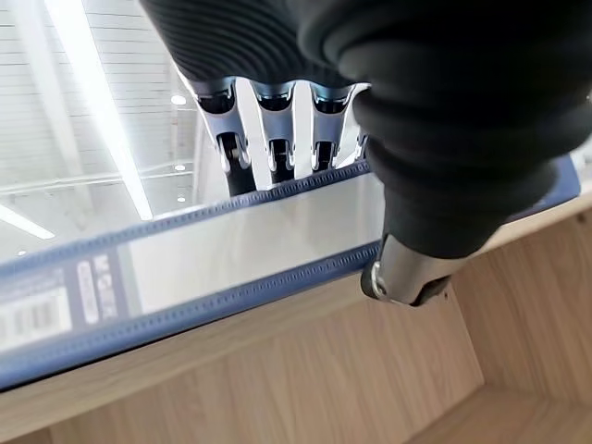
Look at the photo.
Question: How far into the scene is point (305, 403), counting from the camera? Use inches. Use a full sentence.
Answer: The z-distance from the camera to point (305, 403) is 14.5 inches.

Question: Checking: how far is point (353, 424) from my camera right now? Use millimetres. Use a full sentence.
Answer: In camera coordinates, point (353, 424) has a depth of 388 millimetres.

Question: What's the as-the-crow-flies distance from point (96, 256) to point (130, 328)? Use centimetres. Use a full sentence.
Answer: The distance of point (96, 256) from point (130, 328) is about 3.3 centimetres.

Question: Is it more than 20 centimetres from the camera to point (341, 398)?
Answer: yes

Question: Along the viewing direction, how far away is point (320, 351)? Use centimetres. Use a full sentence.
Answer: Point (320, 351) sits 38.0 centimetres from the camera.

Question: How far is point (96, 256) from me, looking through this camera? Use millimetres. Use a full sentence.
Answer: In this image, the depth of point (96, 256) is roughly 114 millimetres.

